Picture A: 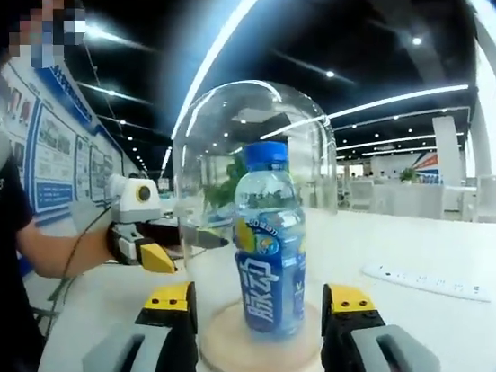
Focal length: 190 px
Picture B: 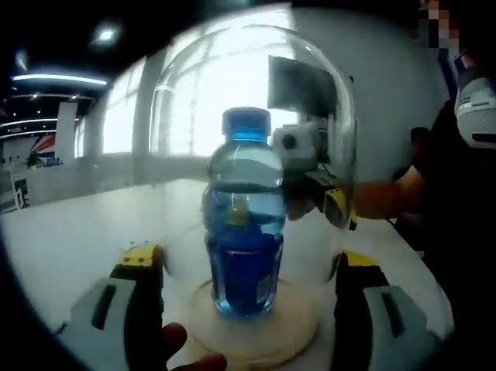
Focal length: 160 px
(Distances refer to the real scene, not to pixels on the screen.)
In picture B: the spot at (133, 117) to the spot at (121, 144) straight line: 563mm
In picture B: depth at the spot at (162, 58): 1757mm
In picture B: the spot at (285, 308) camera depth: 149mm
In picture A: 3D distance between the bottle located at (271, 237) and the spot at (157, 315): 104mm
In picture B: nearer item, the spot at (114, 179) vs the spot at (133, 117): the spot at (114, 179)
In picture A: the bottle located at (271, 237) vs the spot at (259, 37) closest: the bottle located at (271, 237)
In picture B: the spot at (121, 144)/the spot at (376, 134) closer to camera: the spot at (376, 134)
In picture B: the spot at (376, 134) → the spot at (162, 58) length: 2940mm
